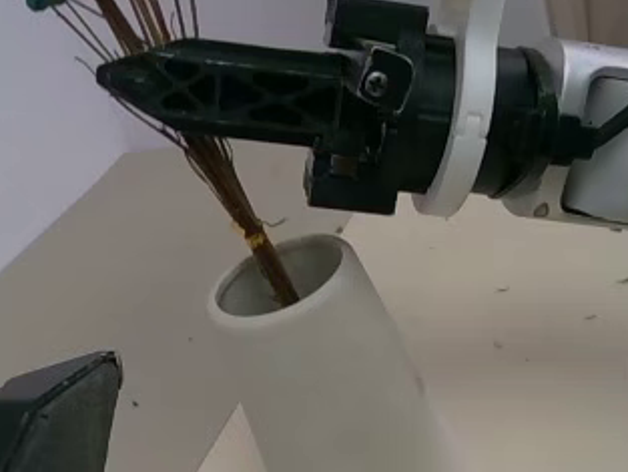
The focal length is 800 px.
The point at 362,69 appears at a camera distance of 24 centimetres.
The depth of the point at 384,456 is 29 centimetres.
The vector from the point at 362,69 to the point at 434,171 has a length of 5 centimetres.
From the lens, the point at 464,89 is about 25 centimetres away.
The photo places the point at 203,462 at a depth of 43 centimetres.
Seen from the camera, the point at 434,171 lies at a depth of 26 centimetres.
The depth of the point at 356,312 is 27 centimetres.
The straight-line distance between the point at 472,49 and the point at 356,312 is 9 centimetres.
